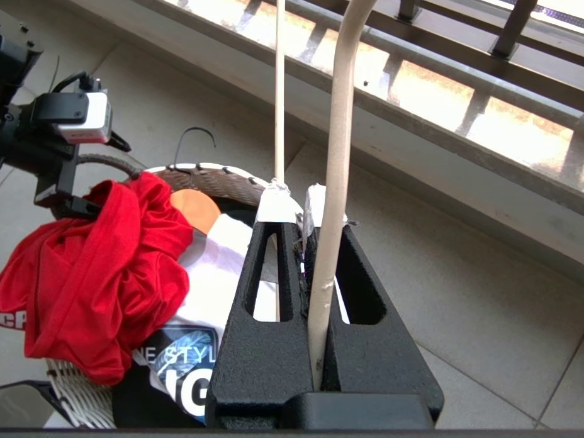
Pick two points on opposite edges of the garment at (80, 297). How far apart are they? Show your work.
Physical size ≈ 22.7 cm
Opposite edges: (33, 357), (169, 188)
Size in the image = √((169 - 33)² + (357 - 188)²) = 217 px
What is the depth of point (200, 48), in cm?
79.4
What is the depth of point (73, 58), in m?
1.09
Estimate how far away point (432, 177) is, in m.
0.68
